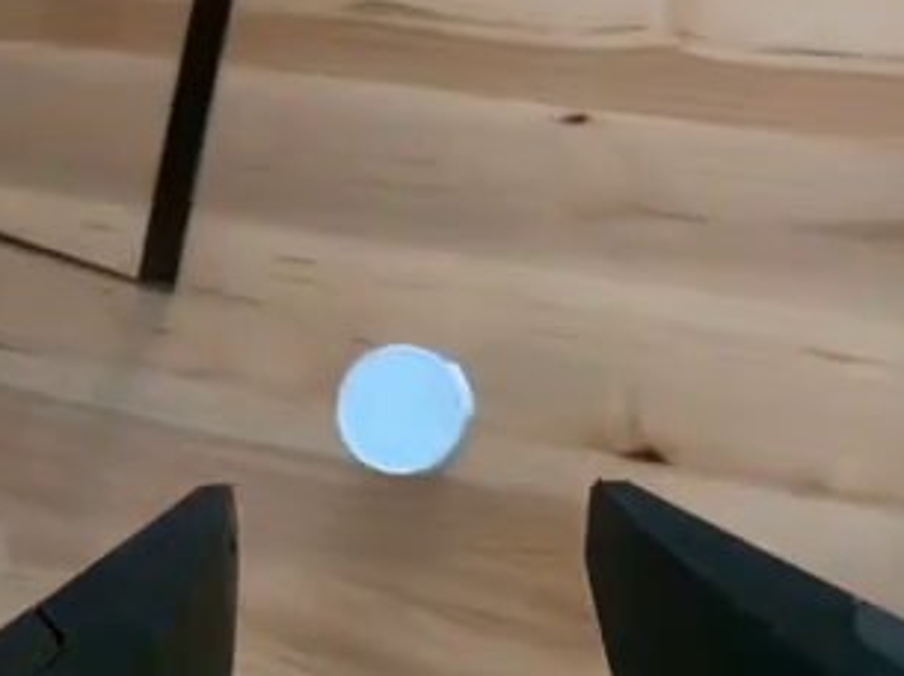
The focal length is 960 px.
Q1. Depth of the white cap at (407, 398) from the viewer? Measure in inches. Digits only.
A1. 7.7

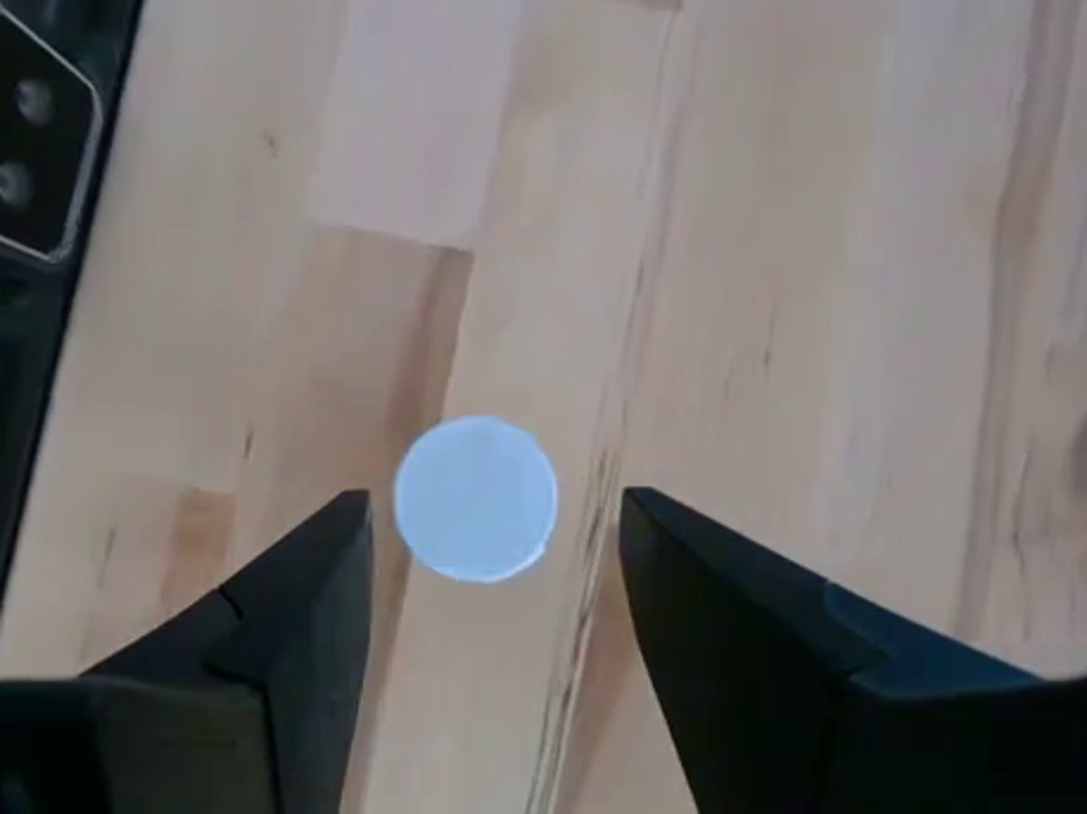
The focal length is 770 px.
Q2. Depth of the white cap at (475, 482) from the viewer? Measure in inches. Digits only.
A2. 4.8

